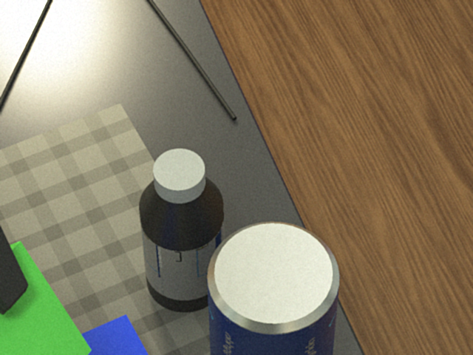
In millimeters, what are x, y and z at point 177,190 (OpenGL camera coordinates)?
(-34, -7, -857)

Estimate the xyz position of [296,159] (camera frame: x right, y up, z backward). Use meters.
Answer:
(0.074, 0.022, -1.827)

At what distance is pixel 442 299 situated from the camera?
5.603 ft

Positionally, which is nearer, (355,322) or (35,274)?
(35,274)

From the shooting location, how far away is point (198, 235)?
0.881 meters

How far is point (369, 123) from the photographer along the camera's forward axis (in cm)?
185.9

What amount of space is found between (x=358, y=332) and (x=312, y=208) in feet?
0.578

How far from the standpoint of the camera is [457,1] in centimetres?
197.8

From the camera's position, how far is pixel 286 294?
32.47 inches

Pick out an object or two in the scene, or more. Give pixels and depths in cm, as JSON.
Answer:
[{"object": "can", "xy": [273, 293], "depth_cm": 82.5}]

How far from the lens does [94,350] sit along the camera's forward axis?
0.867m

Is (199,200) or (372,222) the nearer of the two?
(199,200)

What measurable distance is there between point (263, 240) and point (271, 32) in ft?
3.695

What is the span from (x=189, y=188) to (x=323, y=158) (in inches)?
38.55

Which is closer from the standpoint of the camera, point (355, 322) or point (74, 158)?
point (74, 158)

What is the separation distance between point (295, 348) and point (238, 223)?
0.170m

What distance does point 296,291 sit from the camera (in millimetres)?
826

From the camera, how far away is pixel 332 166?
182.1 centimetres
